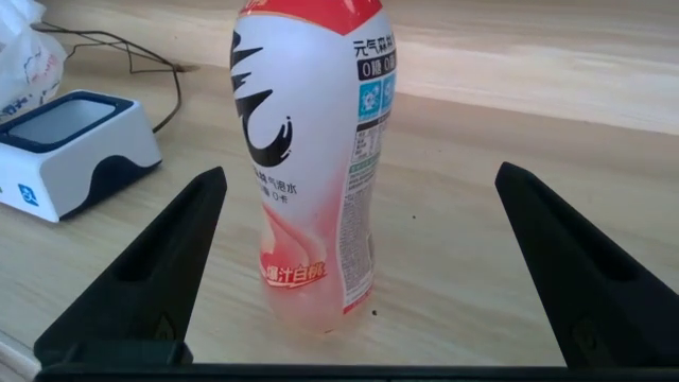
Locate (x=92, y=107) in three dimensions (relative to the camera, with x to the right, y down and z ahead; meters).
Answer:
(-0.231, -0.076, 0.322)

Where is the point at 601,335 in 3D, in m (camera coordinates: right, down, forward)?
(0.056, 0.031, 0.074)

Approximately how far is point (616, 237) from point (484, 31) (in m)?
0.294

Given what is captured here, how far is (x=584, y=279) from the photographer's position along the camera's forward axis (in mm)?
79

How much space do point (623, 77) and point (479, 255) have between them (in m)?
0.333

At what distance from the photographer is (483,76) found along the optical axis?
47.6cm

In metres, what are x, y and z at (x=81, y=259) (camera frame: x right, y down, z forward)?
(-0.195, 0.053, 0.260)

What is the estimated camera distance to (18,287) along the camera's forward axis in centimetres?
24.0

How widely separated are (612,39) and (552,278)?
1.472ft

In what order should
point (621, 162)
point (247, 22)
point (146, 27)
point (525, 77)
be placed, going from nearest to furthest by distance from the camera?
point (247, 22)
point (621, 162)
point (525, 77)
point (146, 27)

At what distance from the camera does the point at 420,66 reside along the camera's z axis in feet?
1.645

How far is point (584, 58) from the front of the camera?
42.0 centimetres

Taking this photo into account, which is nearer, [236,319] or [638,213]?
[236,319]

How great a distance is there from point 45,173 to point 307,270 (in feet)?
0.755

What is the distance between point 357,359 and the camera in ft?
0.654

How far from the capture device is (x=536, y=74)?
0.449 metres

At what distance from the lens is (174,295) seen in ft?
0.271

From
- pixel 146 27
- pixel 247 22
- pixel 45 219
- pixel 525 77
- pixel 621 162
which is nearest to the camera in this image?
pixel 247 22

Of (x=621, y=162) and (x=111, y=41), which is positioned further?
(x=111, y=41)

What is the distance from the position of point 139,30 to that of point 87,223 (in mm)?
574

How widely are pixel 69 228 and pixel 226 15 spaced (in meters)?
0.459

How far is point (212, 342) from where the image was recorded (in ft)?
0.681
